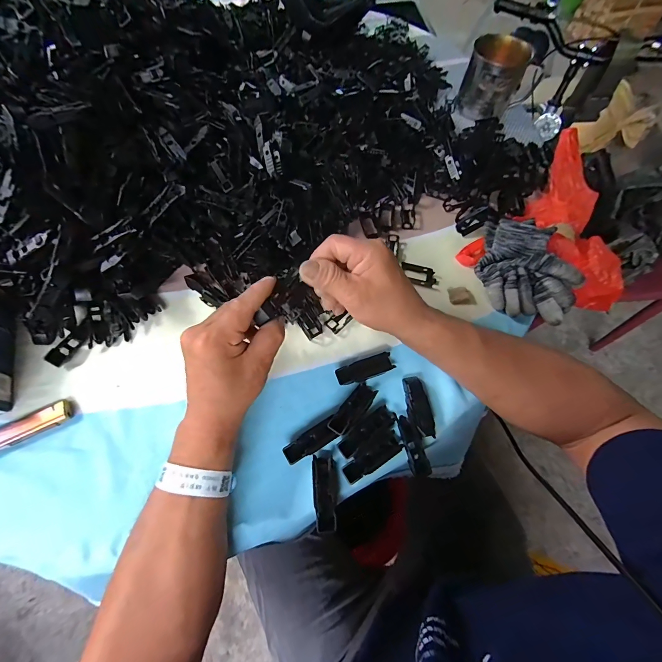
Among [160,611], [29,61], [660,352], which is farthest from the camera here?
[660,352]

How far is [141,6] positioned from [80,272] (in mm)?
426

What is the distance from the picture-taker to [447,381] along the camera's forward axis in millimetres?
365

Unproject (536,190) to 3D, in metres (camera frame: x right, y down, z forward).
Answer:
(0.318, -0.217, 0.502)

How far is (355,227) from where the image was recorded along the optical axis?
0.47 m

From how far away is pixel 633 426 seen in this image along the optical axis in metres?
0.29

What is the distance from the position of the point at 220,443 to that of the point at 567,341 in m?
1.46

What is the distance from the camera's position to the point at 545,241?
400 millimetres

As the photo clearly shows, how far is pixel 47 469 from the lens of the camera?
0.32 m

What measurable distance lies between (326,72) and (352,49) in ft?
0.58

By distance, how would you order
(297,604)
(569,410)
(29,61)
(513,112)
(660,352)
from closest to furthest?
1. (569,410)
2. (29,61)
3. (297,604)
4. (513,112)
5. (660,352)

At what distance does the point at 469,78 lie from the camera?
0.56 metres

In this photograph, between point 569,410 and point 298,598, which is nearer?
point 569,410

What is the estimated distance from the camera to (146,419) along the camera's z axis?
0.35 m

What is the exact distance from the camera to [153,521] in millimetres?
259

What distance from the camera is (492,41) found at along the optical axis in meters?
0.55

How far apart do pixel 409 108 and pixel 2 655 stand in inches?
67.23

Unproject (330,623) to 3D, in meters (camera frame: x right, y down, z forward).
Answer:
(-0.001, 0.426, 0.473)

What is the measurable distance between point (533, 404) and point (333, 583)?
0.42 meters

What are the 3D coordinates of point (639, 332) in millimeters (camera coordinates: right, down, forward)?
(1218, 4, 1284)

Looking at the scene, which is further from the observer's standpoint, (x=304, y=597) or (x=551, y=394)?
(x=304, y=597)

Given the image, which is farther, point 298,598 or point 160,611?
point 298,598

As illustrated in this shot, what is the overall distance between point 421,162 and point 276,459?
45.7 cm
